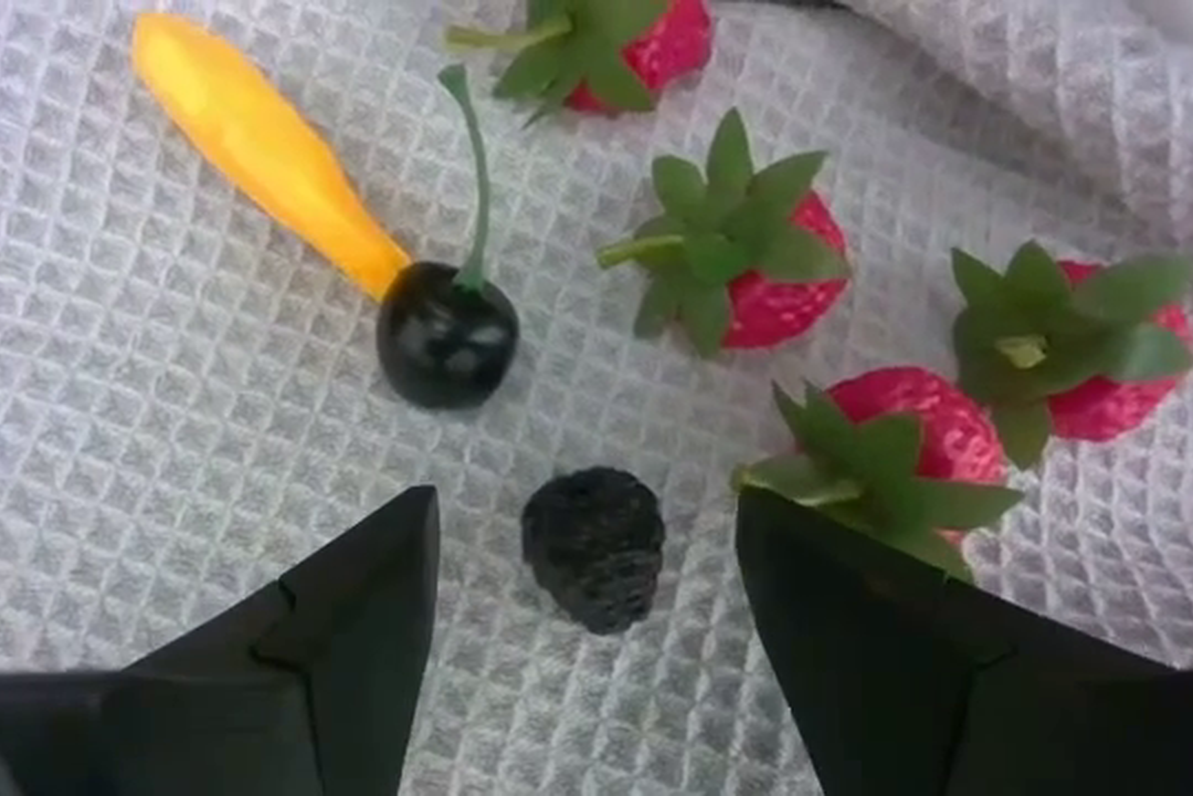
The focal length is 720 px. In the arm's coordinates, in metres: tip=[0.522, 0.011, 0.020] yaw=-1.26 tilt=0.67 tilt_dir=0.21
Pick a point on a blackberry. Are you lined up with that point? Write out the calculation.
Blackberry: at (593, 547)
Where the gripper would land if it went straight down: (605, 520)
Error right in the picture ≈ -0.002 m
Error up in the picture ≈ -0.004 m
Picture right, in the arm's axes = (cos(yaw), sin(yaw)) = (cos(-1.26), sin(-1.26)) = (0.306, -0.952)
Picture up, in the arm's axes = (-sin(yaw), cos(yaw)) = (0.952, 0.306)
Move = error right × picture right + error up × picture up = -0.002 × (0.306, -0.952) + (-0.004) × (0.952, 0.306) = (-0.004, 0.001) m
Goal = tip + move = (0.522, 0.011) + (-0.004, 0.001) = (0.518, 0.012) m
Length of the move = √((-0.004)² + 0.001²) = 0.004 m
Lined up (within 0.02 m)? 0.004 < 0.02, so yes
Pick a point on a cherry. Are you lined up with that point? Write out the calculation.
Cherry: at (447, 337)
Where the gripper would land if it went straight down: (605, 520)
Error right in the picture ≈ -0.025 m
Error up in the picture ≈ 0.029 m
Picture right, in the arm's axes = (cos(yaw), sin(yaw)) = (cos(-1.26), sin(-1.26)) = (0.306, -0.952)
Picture up, in the arm's axes = (-sin(yaw), cos(yaw)) = (0.952, 0.306)
Move = error right × picture right + error up × picture up = -0.025 × (0.306, -0.952) + 0.029 × (0.952, 0.306) = (0.020, 0.033) m
Goal = tip + move = (0.522, 0.011) + (0.020, 0.033) = (0.542, 0.044) m
Length of the move = √(0.020² + 0.033²) = 0.039 m
Lined up (within 0.02 m)? 0.039 ≥ 0.02, so no
